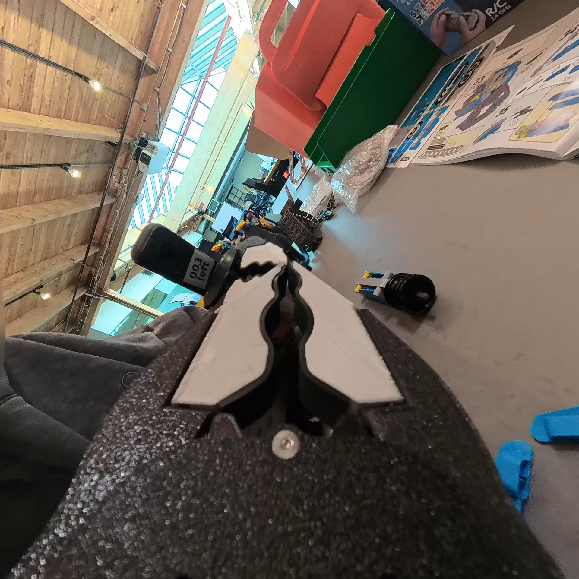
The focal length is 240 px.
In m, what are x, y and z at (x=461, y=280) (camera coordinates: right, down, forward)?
(0.123, -0.006, 0.174)

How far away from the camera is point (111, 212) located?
191.15 inches

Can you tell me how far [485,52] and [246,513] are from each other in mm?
474

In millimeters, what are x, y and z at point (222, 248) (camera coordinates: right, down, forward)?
(-433, -266, 1568)

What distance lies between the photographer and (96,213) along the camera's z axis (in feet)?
15.490

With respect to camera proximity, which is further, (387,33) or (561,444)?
(387,33)

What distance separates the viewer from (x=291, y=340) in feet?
1.034

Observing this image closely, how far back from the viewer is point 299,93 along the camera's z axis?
577 mm

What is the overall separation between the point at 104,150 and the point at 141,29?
1887 mm

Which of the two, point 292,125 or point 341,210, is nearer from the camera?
point 341,210

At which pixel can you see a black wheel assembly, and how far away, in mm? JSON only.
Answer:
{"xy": [404, 291], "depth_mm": 178}

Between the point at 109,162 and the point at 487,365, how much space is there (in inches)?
238.22

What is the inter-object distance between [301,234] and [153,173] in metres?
5.102

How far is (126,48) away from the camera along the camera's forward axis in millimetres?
3219

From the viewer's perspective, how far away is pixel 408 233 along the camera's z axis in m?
0.255

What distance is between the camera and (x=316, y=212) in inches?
23.02

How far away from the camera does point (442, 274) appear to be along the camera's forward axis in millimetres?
191

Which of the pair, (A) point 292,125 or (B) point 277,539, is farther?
(A) point 292,125
